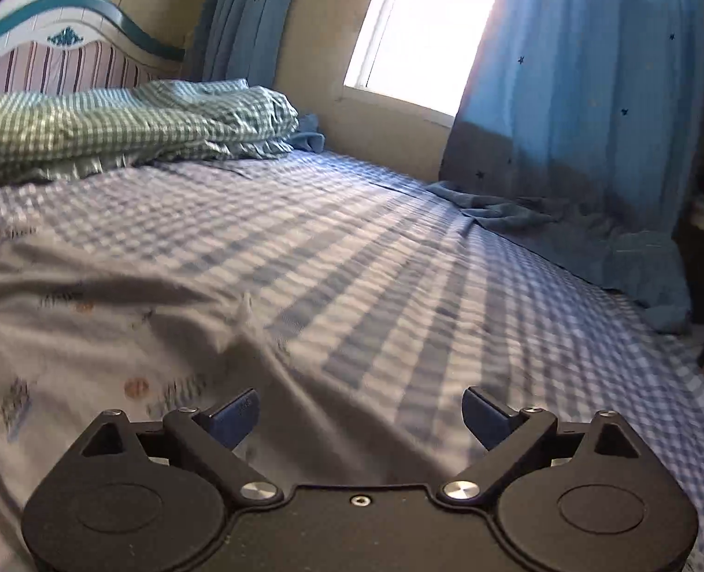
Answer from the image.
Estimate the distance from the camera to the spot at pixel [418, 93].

122.1 centimeters

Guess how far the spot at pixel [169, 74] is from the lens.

128.4 centimeters

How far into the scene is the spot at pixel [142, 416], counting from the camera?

16.6 centimeters

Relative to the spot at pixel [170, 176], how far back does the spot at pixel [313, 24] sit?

56.8 centimeters

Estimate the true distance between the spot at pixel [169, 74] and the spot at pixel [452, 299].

169.9 centimeters

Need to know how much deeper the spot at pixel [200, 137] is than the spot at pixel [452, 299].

28.5 centimeters

